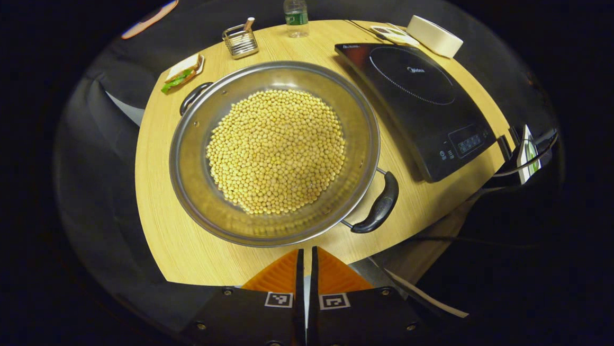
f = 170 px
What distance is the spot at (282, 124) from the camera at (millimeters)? 231 millimeters.
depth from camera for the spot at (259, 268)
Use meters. 0.206 meters.
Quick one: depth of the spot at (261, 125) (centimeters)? 23.1 centimeters.
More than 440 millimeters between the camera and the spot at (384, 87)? No.
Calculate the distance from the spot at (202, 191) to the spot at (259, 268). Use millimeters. 152 millimeters.
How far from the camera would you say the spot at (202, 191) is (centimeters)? 19.2 centimeters.
